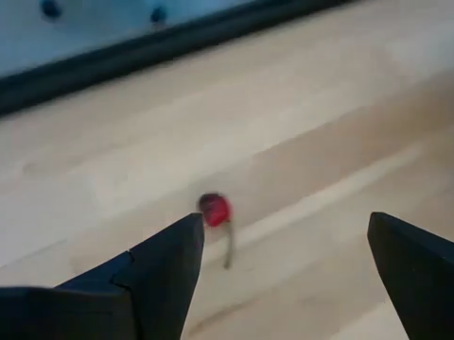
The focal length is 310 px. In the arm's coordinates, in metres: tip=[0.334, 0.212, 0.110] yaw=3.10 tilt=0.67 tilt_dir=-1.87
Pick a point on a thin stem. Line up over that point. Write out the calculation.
Thin stem: pixel (231, 247)
Where the gripper would land: (233, 247)
Offset right in the image ≈ -0.002 m
Offset up in the image ≈ 0.000 m
Image right, in the arm's axes = (cos(yaw), sin(yaw)) = (cos(3.10), sin(3.10)) = (-0.999, 0.042)
Image up, in the arm's axes = (-sin(yaw), cos(yaw)) = (-0.042, -0.999)
Move = offset right × image right + offset up × image up = -0.002 × (-0.999, 0.042) + 0.000 × (-0.042, -0.999) = (0.002, 0.000) m
Goal = tip + move = (0.334, 0.212) + (0.002, 0.000) = (0.336, 0.212) m
Distance to move = √(0.002² + 0.000²) = 0.002 m
Lined up before the move (within 0.02 m)? 0.002 < 0.02, so yes
